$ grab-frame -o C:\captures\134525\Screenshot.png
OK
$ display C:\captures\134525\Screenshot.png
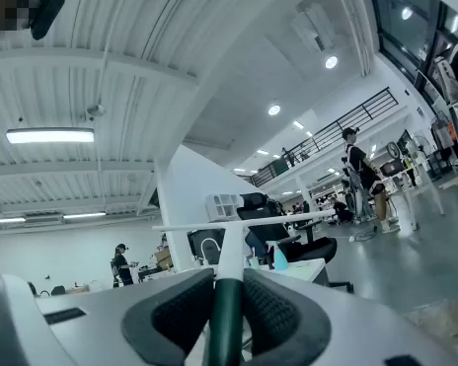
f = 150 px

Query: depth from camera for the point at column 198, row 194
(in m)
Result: Maybe 3.65 m.
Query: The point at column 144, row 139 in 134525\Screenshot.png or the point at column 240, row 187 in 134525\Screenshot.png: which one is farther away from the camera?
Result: The point at column 240, row 187 in 134525\Screenshot.png, I'd say.
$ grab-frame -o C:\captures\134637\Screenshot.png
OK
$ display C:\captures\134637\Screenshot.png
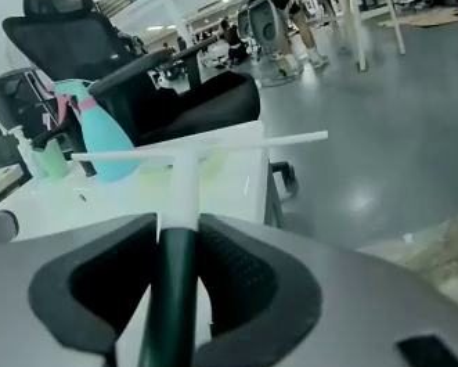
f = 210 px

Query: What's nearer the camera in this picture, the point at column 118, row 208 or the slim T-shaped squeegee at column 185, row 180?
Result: Going with the slim T-shaped squeegee at column 185, row 180.
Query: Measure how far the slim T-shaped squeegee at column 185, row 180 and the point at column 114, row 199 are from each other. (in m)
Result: ~0.23 m
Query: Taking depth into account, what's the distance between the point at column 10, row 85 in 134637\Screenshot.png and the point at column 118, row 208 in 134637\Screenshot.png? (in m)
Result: Straight line: 1.43 m.
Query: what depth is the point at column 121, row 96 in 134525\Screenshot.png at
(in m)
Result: Roughly 1.47 m from the viewpoint.
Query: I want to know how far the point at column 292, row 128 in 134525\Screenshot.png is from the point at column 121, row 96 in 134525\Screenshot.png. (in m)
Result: 6.36 m
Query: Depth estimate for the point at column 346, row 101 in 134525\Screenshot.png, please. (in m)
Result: I'd say 4.47 m.
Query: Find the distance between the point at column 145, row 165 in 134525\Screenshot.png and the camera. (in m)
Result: It's roughly 2.79 m from the lens.
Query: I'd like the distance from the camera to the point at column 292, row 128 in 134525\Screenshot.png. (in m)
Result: 6.17 m, roughly.
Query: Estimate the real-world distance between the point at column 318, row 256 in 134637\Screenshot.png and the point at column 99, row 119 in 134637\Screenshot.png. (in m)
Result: ~0.34 m
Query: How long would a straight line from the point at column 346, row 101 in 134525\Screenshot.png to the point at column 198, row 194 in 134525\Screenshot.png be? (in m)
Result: Approximately 6.28 m.
